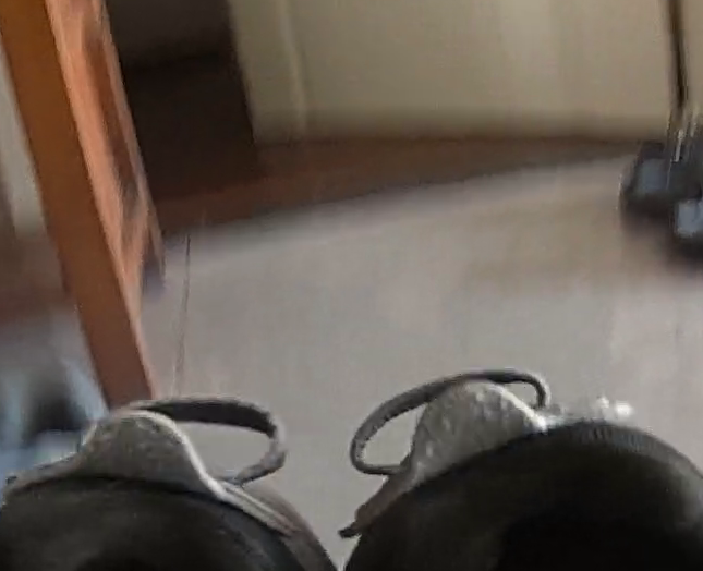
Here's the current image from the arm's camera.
Query: What is the distance between the camera and point <400, 245>? No need to be exact. Don't use digits.
Result: Seventy-five centimetres
Query: Estimate depth: point <569, 20>. No need to be exact. Don't use digits.
Result: One hundred three centimetres
Query: Has point <28, 427> got more than 80 centimetres of space between it and the camera? Yes or no?
Result: No
Query: Does the gap between the lens and point <280, 81> exceed 290 centimetres? Yes or no?
Result: No
Query: How far is point <328, 199> beyond point <579, 292> as seen from the camera? No need to be exact. Don't use digits.
Result: Thirty-four centimetres
Query: Give the depth of point <251, 41> relative to the camera. No need to be exact. Don't use digits.
Result: One hundred thirty-seven centimetres
Query: How far is point <328, 199> away from point <251, 41>? No need to be exact. Don't use digits.
Result: Fifty-seven centimetres
